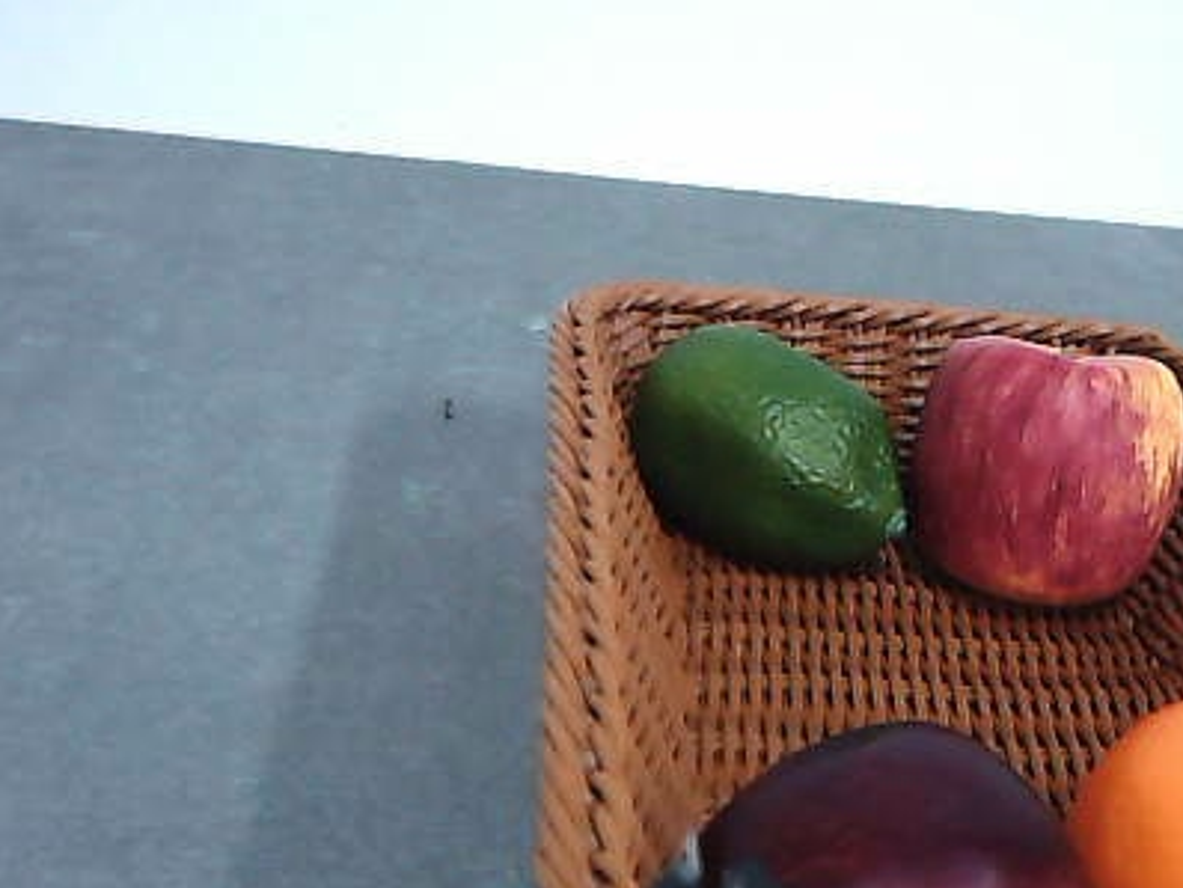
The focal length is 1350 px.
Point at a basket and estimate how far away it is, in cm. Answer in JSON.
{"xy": [697, 666], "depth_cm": 33.7}
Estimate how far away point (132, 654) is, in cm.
33.0
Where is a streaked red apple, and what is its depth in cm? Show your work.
Position in the image: (1047, 464)
Edge pixels: (913, 454), (1178, 493)
Span in pixels = sqrt((1178 - 913)**2 + (493 - 454)**2) = 268 px
Real span ~ 6.8 cm
Distance from the camera = focal length * real span / span in pixels = 1350 * 6.8 / 268 = 34.3 cm
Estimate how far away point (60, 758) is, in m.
0.30
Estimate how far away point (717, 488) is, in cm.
36.0
